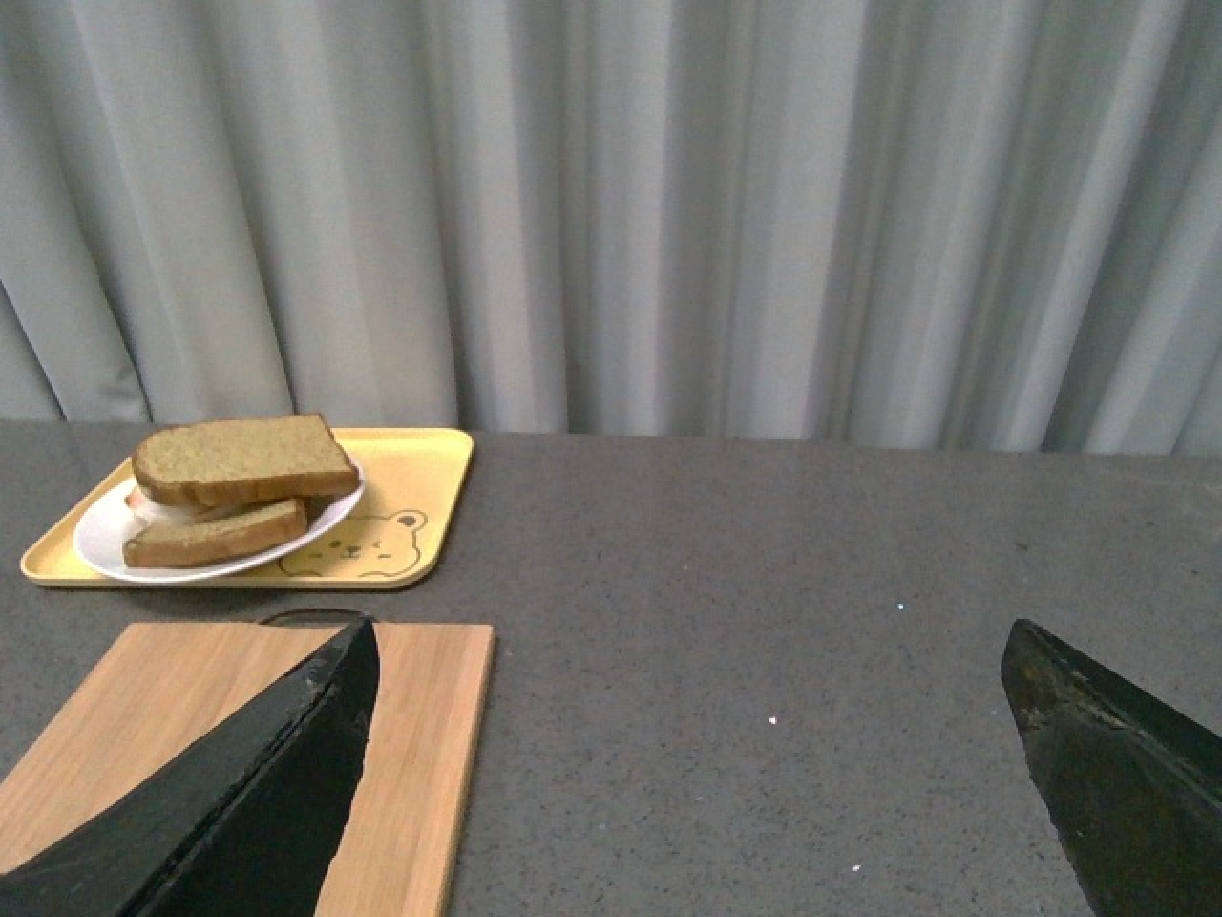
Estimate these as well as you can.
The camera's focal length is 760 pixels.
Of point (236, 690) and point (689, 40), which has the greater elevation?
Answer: point (689, 40)
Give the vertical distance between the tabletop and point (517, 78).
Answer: around 0.321 m
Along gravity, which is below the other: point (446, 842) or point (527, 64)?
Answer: point (446, 842)
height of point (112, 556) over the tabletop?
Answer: around 0.025 m
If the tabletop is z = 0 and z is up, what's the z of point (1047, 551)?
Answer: around 0.000 m
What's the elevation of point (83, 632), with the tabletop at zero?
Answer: around 0.000 m
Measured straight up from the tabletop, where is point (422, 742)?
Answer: around 0.025 m
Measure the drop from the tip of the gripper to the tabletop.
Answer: around 0.281 m
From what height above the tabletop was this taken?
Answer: around 0.351 m
